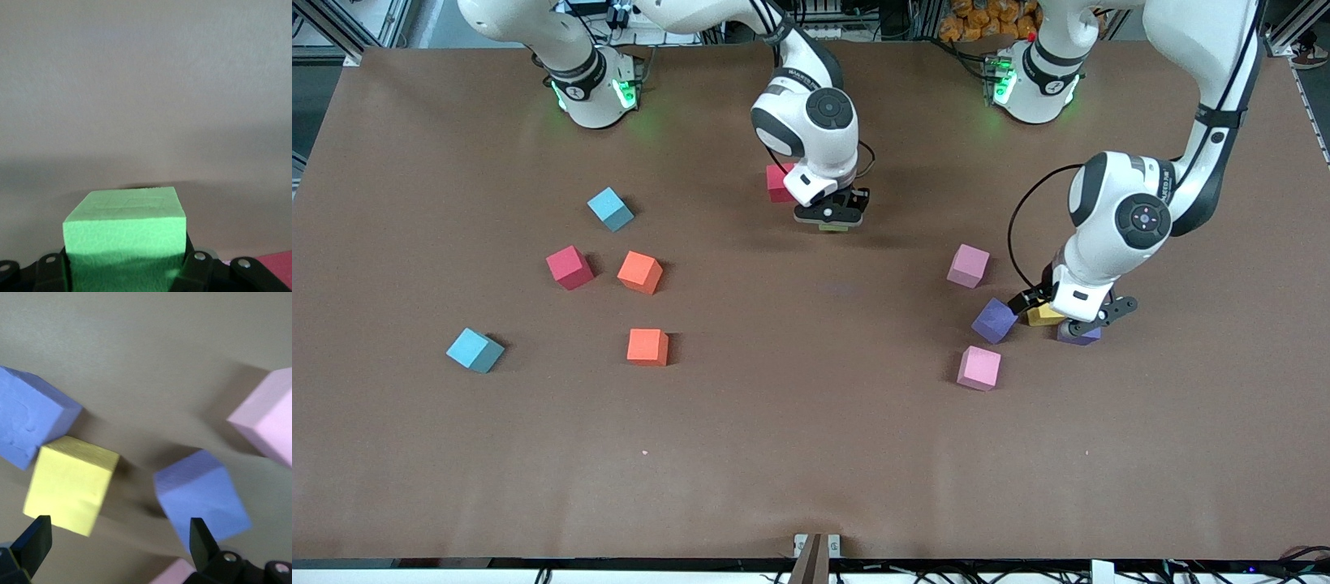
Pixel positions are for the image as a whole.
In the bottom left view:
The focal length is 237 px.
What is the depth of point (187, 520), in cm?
19.4
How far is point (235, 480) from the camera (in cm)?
24.7
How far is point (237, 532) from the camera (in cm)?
19.5
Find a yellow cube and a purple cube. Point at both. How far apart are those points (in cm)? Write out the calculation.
Yellow cube: pixel (70, 483), depth ≈ 19.1 cm
Purple cube: pixel (289, 416), depth ≈ 17.5 cm
Gap across the image ≈ 17.6 cm
Depth gap = 19.1 − 17.5 = 1.6 cm
Straight-line distance = √(gap across the image² + depth gap²) = √(17.6² + 1.6²) = 17.7 cm
